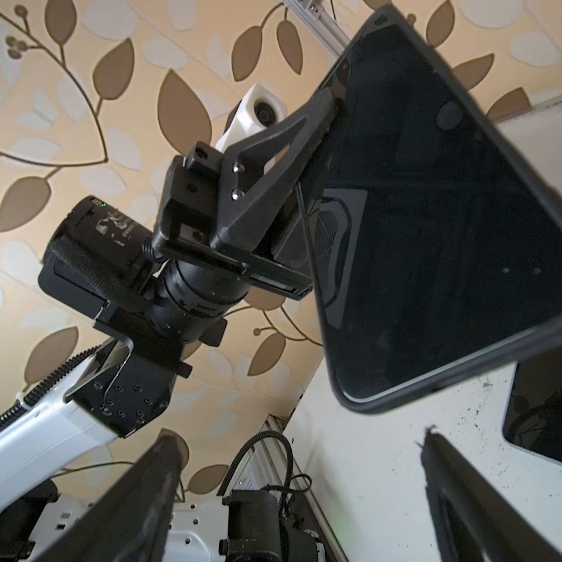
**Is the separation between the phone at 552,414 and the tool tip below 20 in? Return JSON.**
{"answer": true}

